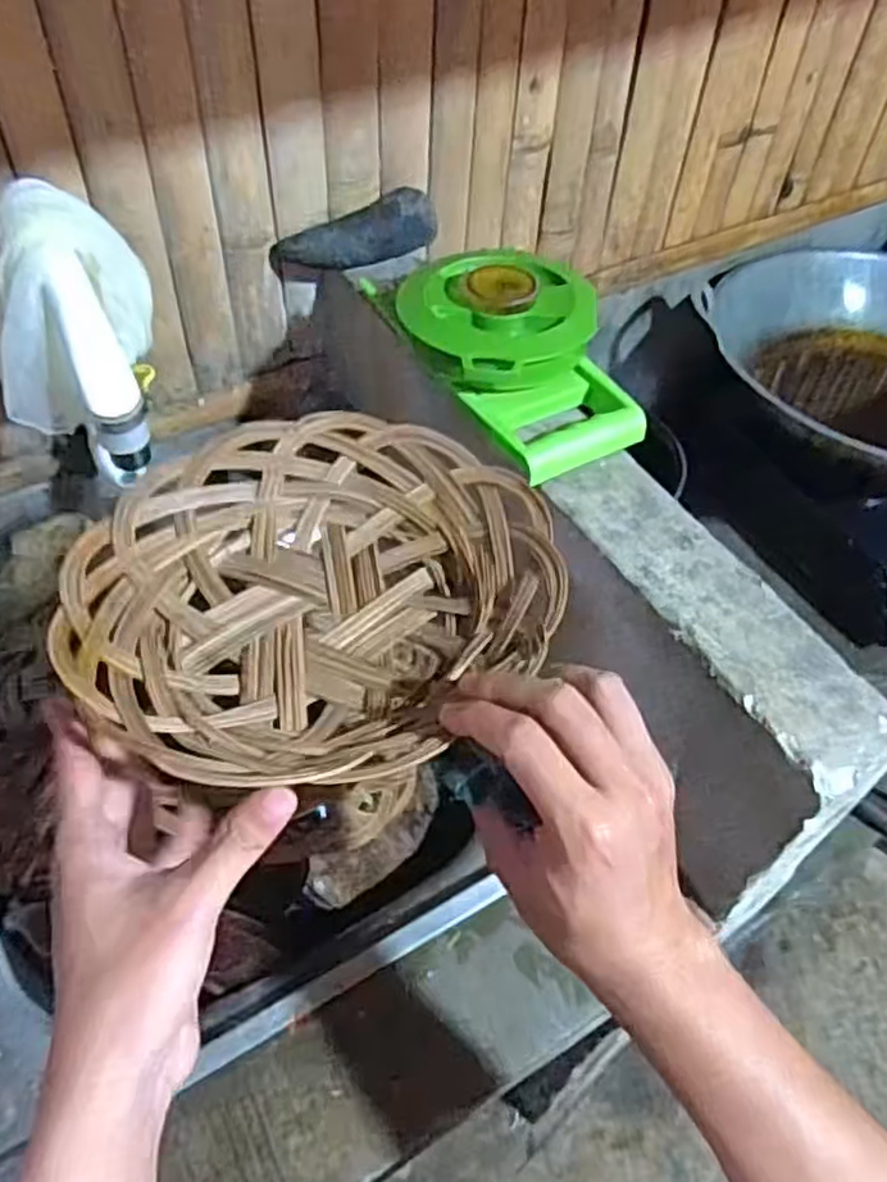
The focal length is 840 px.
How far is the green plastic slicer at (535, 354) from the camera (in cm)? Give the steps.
Edge pixels: (468, 254), (560, 476)
True size ~ 17.3 cm
Size in pixels = sqrt((560 - 468)**2 + (476 - 254)**2) = 240 px
Depth = focal length * true size / size in pixels = 840 * 17.3 / 240 = 60.5 cm
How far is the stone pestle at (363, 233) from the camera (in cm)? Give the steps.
Edge pixels: (273, 271), (434, 209)
True size ~ 14.6 cm
Size in pixels = sqrt((434 - 273)**2 + (271 - 209)**2) = 173 px
Depth = focal length * true size / size in pixels = 840 * 14.6 / 173 = 70.9 cm
